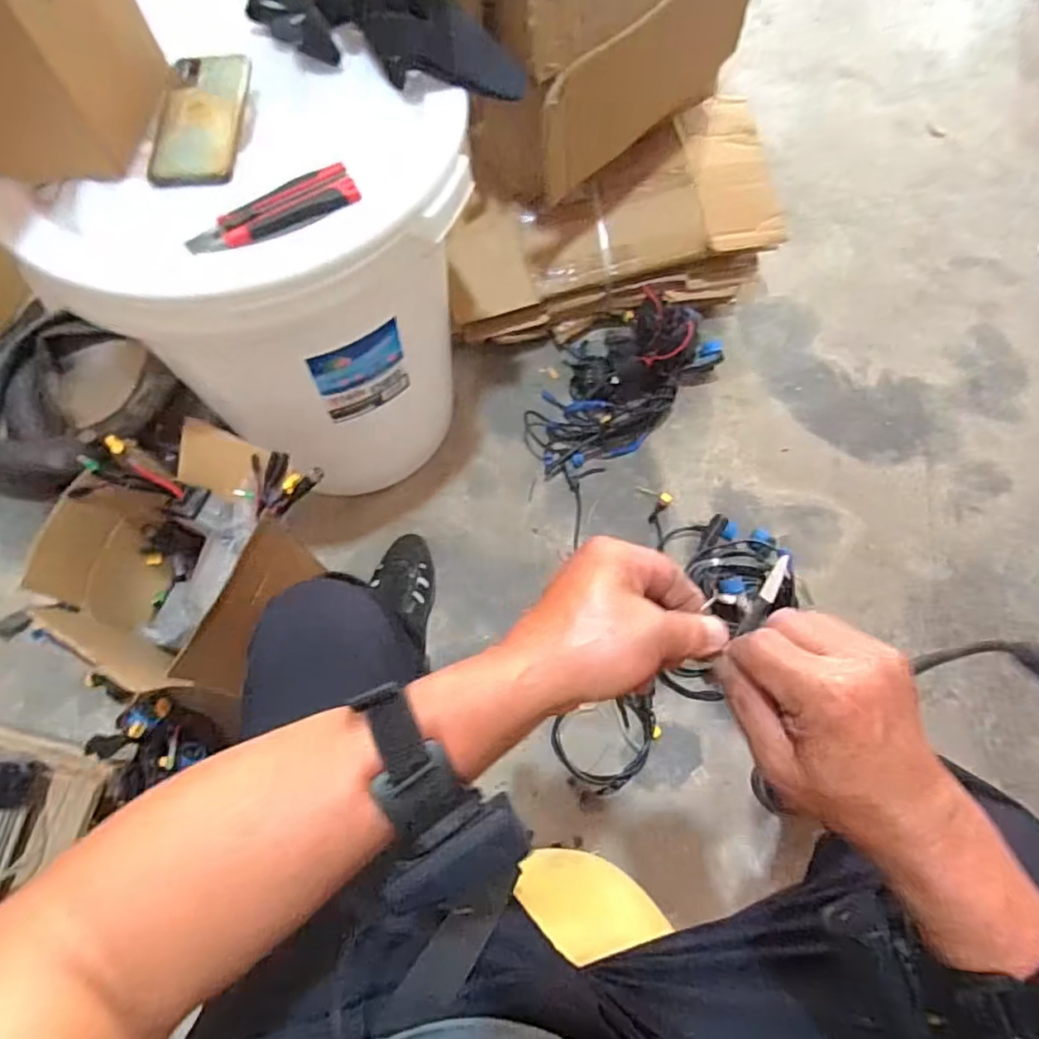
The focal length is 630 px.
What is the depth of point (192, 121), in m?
0.58
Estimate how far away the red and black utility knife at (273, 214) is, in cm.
54.8
